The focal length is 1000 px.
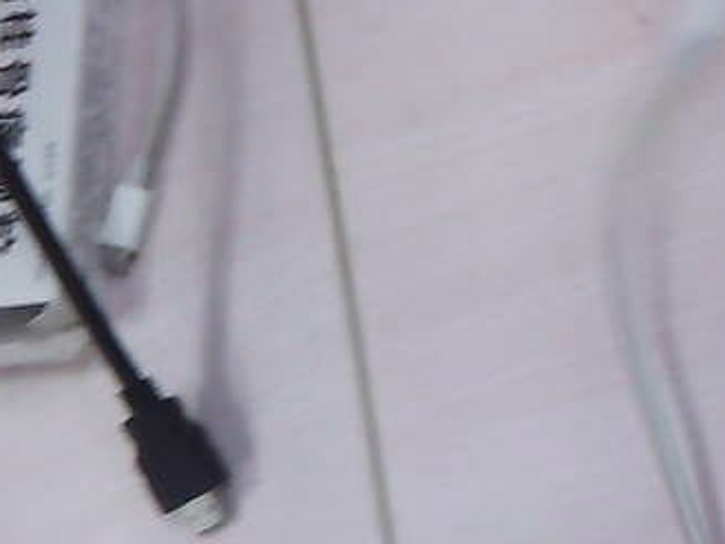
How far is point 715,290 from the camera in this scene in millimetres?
257

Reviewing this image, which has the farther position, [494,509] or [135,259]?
[135,259]

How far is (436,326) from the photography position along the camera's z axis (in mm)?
284

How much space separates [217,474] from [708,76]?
17.8 centimetres

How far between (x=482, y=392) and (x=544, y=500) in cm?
3.4

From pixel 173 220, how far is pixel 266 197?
32 millimetres

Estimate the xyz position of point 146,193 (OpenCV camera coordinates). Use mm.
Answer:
(-68, -25, 326)

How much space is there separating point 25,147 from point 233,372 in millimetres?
98

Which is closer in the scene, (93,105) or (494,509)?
(494,509)

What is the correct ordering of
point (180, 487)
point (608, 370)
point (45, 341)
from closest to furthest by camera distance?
point (608, 370)
point (180, 487)
point (45, 341)

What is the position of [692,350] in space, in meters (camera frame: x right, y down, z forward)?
(0.086, 0.021, 0.256)

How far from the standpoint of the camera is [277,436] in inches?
11.57

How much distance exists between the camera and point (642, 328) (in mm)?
262

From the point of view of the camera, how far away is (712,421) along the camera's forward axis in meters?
0.250

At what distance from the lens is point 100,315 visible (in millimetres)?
292

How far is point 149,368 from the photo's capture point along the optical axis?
1.035ft

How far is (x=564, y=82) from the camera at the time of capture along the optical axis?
0.287 meters

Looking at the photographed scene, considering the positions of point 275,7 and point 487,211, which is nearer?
point 487,211

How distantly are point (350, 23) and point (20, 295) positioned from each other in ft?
0.427

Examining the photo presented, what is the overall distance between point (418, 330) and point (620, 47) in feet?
0.327

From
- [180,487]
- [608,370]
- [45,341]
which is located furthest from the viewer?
[45,341]

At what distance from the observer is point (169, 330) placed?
316 mm

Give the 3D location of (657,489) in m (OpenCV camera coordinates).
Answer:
(0.075, 0.056, 0.251)
